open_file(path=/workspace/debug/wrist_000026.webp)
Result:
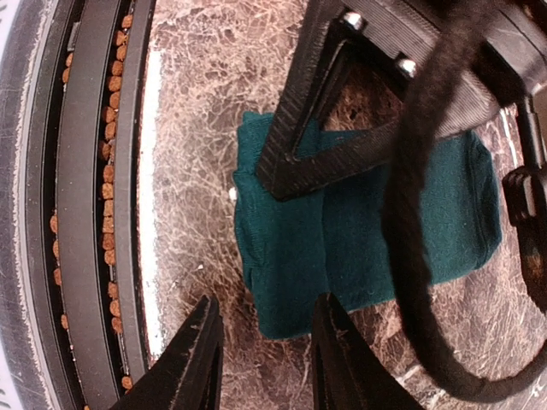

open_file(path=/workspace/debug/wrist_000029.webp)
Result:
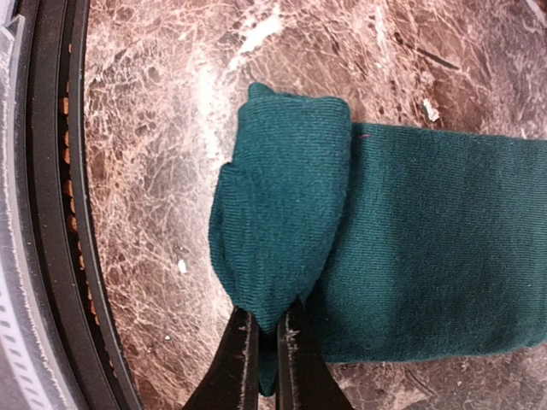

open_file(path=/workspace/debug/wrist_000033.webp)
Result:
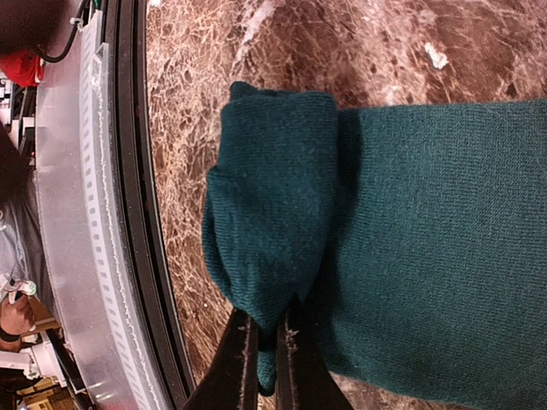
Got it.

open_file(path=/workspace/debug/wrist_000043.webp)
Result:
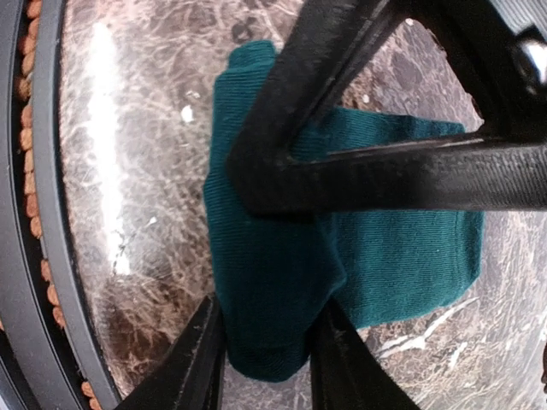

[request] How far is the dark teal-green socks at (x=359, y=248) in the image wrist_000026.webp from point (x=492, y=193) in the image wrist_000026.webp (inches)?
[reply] 3.8
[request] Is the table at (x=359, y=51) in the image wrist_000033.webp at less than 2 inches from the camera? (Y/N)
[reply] N
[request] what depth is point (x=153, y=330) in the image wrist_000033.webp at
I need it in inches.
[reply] 6.9
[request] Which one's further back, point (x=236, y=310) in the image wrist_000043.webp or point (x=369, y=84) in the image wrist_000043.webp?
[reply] point (x=369, y=84) in the image wrist_000043.webp
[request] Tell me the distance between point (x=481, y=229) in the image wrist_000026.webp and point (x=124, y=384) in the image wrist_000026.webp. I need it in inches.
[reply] 8.3
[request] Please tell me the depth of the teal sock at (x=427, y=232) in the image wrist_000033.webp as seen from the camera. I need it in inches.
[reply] 2.4
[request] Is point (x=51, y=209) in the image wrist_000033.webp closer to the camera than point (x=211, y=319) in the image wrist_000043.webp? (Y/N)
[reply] N
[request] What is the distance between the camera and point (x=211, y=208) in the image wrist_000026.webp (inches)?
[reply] 4.8
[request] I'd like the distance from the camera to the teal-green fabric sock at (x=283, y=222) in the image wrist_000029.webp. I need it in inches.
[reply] 2.9
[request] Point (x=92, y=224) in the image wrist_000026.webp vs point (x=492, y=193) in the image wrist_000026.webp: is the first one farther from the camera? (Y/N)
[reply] N
